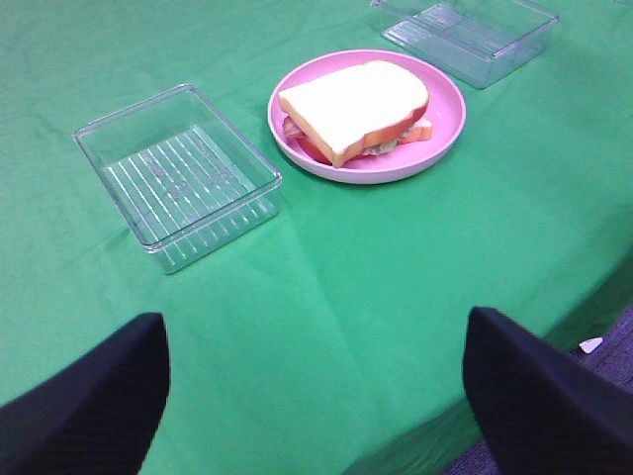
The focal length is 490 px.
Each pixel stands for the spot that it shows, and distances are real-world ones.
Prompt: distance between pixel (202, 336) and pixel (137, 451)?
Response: about 11.7 inches

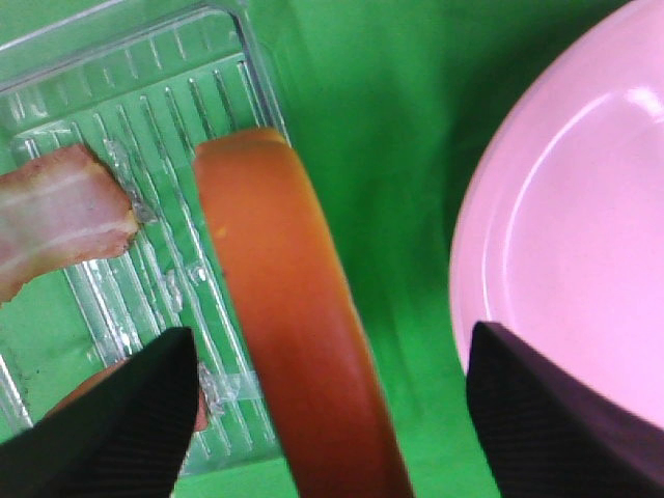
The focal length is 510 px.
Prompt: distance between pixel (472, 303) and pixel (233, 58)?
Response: about 5.1 inches

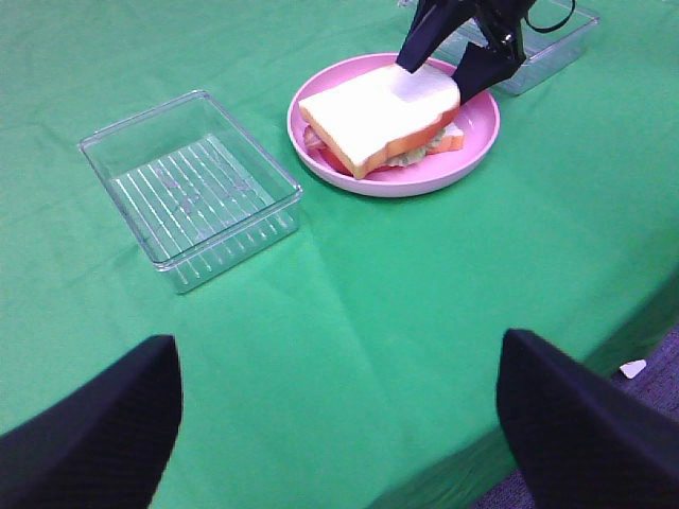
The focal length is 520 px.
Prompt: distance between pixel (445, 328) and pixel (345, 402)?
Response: about 3.8 inches

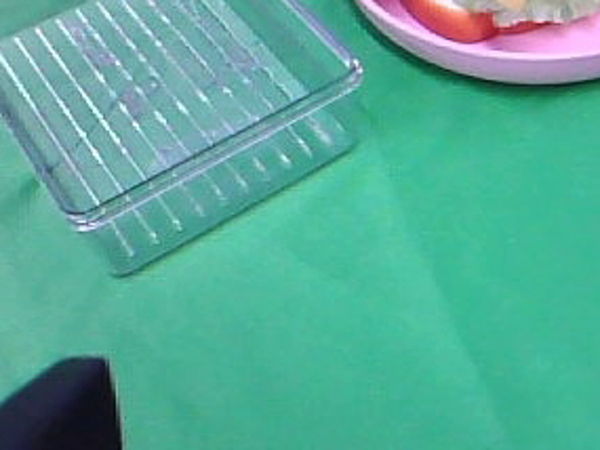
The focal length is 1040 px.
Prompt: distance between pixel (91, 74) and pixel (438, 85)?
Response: about 6.7 inches

